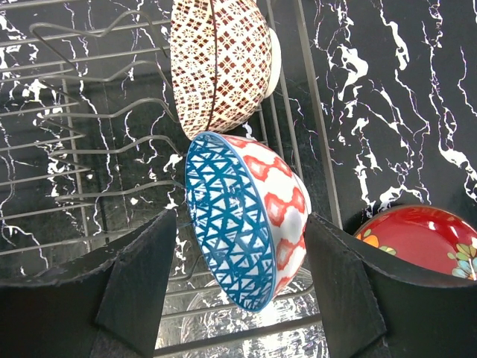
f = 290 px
Using the tan-red bowl located at 220,63 as the origin, is the blue bowl located at 238,224 up or down along the image's vertical axis?
[a] down
[b] up
a
If the gripper moves 20 cm forward, will its fingertips overshoot the tan-red bowl located at 220,63?
[a] Yes
[b] No
a
